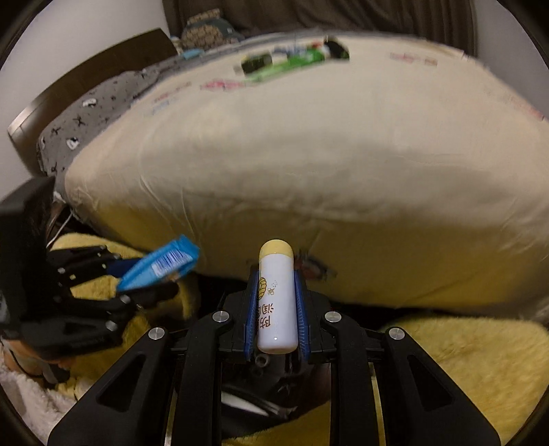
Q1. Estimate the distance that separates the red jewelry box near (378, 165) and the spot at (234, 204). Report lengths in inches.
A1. no red jewelry box in view

Q2. I need to know which of the spot at (126, 238) and the spot at (278, 112) is farther from the camera.
A2. spot at (126, 238)

Q3. Give the pixel coordinates of the yellow cap.
A3. (276, 247)

